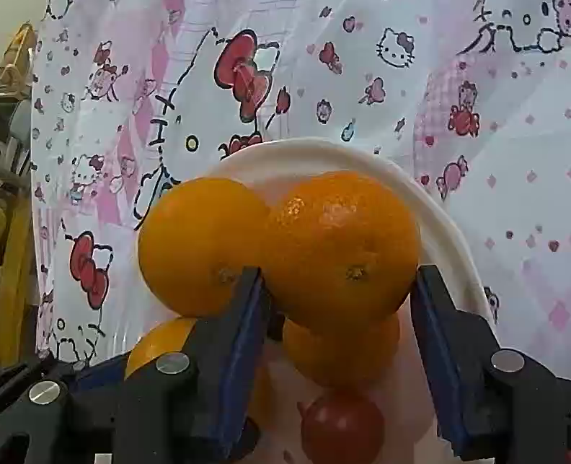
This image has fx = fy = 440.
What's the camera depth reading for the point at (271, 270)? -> roughly 113 millimeters
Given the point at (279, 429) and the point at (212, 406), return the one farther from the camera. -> the point at (279, 429)
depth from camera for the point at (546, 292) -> roughly 127 millimeters
